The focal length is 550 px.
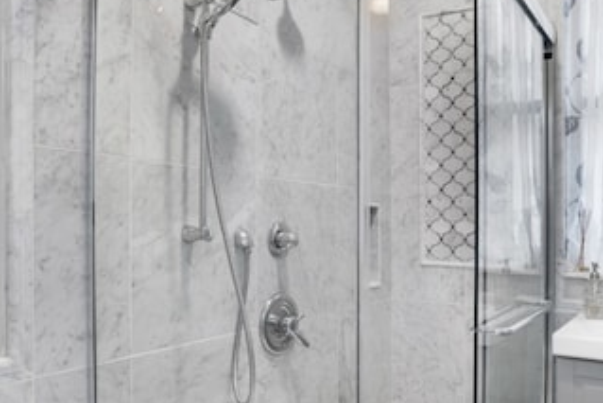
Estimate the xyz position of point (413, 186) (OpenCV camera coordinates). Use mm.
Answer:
(417, -53, 1999)

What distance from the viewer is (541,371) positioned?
84.0 inches

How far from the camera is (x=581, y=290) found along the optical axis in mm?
2177

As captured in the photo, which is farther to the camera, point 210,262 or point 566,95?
point 566,95

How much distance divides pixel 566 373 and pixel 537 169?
77 centimetres

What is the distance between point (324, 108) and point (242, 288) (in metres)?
0.46

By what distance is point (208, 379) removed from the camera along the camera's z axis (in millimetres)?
1361

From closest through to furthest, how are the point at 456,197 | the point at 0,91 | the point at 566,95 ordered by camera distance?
the point at 0,91 < the point at 456,197 < the point at 566,95

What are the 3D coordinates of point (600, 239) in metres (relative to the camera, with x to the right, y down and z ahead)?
(1.23, 0.16, 2.13)

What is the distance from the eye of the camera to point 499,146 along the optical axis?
1.69 meters

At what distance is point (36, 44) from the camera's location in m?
1.19

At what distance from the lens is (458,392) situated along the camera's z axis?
2.05 meters

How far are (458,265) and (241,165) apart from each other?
1.05 metres

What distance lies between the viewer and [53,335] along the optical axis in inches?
47.3

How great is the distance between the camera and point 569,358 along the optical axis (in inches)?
68.6

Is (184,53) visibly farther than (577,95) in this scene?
No

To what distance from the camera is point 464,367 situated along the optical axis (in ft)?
6.58

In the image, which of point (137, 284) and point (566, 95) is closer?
point (137, 284)

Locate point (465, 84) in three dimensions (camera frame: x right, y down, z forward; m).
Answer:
(0.53, -0.37, 1.73)

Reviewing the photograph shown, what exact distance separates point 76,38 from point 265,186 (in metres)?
0.50

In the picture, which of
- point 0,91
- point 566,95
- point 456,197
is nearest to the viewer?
point 0,91

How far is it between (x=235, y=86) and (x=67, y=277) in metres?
0.55
